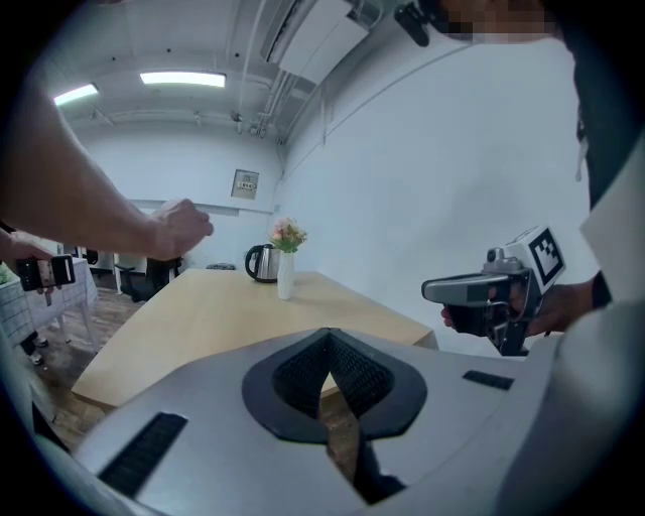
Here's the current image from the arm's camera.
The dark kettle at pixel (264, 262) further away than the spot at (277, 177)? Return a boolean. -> false
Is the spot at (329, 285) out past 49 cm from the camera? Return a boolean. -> true
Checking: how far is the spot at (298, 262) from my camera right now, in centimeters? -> 172 cm
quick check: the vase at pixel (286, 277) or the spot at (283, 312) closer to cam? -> the spot at (283, 312)
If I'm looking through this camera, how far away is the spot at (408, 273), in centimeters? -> 62 cm
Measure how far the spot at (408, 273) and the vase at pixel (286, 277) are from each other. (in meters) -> 0.53 m
